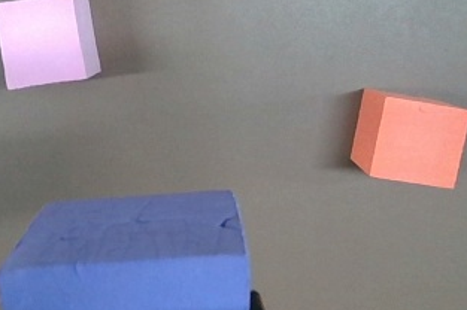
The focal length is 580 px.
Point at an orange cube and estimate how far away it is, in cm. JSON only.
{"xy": [409, 139], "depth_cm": 40.8}
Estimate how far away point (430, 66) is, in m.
0.46
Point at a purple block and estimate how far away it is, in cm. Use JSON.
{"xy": [124, 292], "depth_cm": 12.5}
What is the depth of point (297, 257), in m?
0.48
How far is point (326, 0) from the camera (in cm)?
45.5
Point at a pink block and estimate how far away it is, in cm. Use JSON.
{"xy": [45, 32], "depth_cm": 40.8}
